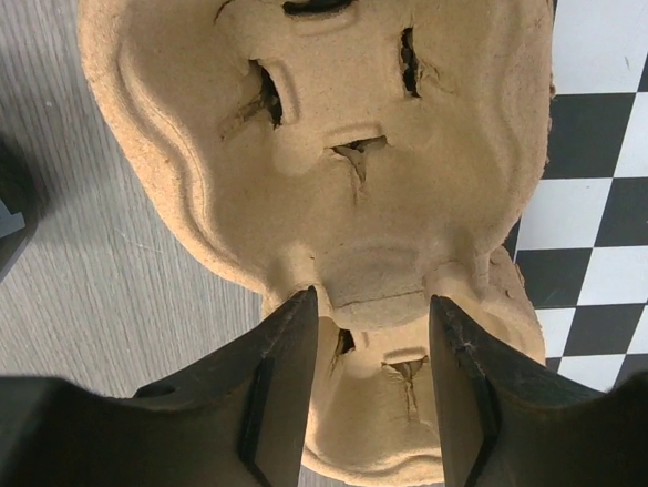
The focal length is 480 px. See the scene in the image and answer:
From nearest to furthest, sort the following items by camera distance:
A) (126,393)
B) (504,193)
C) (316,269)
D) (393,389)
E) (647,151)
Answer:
1. (504,193)
2. (316,269)
3. (647,151)
4. (393,389)
5. (126,393)

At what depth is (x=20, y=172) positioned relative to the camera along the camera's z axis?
216 mm

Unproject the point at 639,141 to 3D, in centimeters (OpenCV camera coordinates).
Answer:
(12.6, -4.1, 17.7)

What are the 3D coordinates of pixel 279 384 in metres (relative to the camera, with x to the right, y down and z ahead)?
(-0.008, 0.027, 0.094)

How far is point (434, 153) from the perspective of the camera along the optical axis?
151mm

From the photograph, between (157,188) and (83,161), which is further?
(83,161)

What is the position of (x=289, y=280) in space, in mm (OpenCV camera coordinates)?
(-10, 12, 153)

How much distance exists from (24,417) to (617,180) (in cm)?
21.3

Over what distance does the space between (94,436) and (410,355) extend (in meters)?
0.188

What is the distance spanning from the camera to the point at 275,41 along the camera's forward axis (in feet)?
0.474

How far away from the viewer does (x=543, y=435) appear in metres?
0.046

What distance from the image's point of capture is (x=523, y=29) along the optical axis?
102 mm

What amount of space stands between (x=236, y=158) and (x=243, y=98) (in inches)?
0.71

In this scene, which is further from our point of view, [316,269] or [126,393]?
[126,393]

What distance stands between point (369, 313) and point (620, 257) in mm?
138

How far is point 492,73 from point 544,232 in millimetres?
116

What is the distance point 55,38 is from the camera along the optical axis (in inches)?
7.57

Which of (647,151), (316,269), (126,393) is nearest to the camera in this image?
(316,269)

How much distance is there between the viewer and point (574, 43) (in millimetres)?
160

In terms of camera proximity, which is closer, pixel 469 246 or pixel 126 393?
pixel 469 246

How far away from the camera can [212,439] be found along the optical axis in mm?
58

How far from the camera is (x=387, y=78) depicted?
0.149 m

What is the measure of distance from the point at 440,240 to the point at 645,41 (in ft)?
0.352
